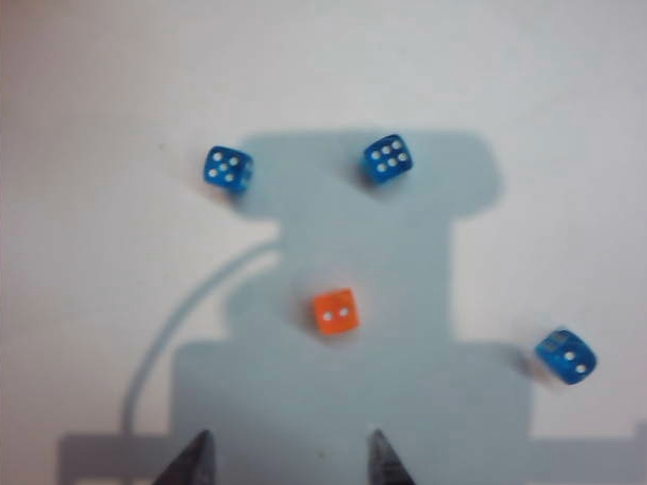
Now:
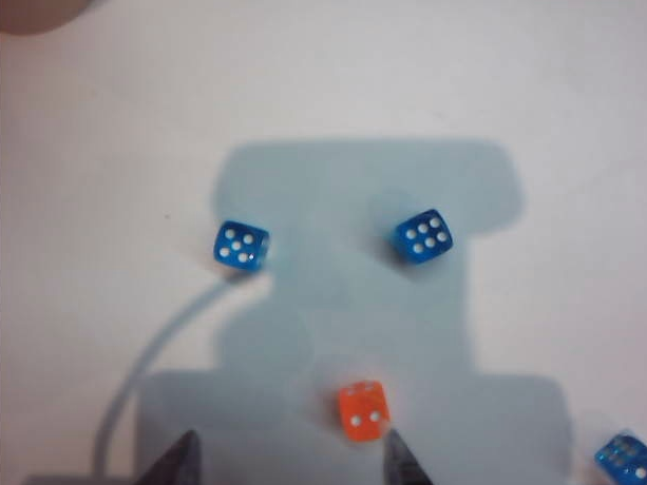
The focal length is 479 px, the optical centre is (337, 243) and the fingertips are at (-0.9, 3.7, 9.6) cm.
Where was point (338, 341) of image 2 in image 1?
[313, 253]
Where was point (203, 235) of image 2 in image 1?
[193, 160]
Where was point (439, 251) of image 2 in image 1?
[400, 170]
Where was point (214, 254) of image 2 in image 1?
[204, 175]
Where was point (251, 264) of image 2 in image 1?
[236, 184]
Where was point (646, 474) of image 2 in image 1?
[574, 357]
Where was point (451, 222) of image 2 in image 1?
[413, 149]
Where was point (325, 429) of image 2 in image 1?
[302, 330]
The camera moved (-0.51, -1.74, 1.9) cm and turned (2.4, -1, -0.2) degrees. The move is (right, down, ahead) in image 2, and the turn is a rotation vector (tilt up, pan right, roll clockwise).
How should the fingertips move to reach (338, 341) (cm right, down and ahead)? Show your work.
Match in image 1: (313, 253)
Lens distortion: small
Corrected for the turn = (313, 253) rotated by (-2.4, 1, 0.2) degrees = (321, 273)
Parallax in y = 273 - 341 = -68 px
Pixels from centre = 273 - 243 = 30 px
Depth = (focal length * move down - pixels from centre * move ahead) / parallax = (479 * (-1.74) - 30 * 1.9) / (-68) = (-833.46 - 57) / (-68) = -890.46 / (-68) = 13.1 cm
Right of the camera = (x - centre x) * depth / focal length = (338 - 337) * 13.1 / 479 = 0.0 cm
Down from the camera = (y - centre y) * depth / focal length = (341 - 243) * 13.1 / 479 = 2.7 cm
From the fingertips = (right, down, depth) - fingertips = (0.0, 2.7, 13.1) - (-0.9, 3.7, 9.6) = (0.9, -1.0, 3.5) cm
Between the fingers? no
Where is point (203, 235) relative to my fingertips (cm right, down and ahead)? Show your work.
Match in image 1: (193, 160)
Lens distortion: small
Corrected for the turn = (193, 160) rotated by (-2.4, 1, 0.2) degrees = (203, 180)
Parallax in y = 180 - 235 = -55 px
Pixels from centre = 180 - 243 = -63 px
Depth = (focal length * move down - pixels from centre * move ahead) / parallax = (479 * (-1.74) - (-63) * 1.9) / (-55) = (-833.46 - (-119.7)) / (-55) = -713.76 / (-55) = 13.0 cm
Right of the camera = (x - centre x) * depth / focal length = (203 - 337) * 13.0 / 479 = -3.6 cm
Down from the camera = (y - centre y) * depth / focal length = (235 - 243) * 13.0 / 479 = -0.2 cm
From the fingertips = (right, down, depth) - fingertips = (-3.6, -0.2, 13.0) - (-0.9, 3.7, 9.6) = (-2.7, -3.9, 3.4) cm
Between the fingers? no
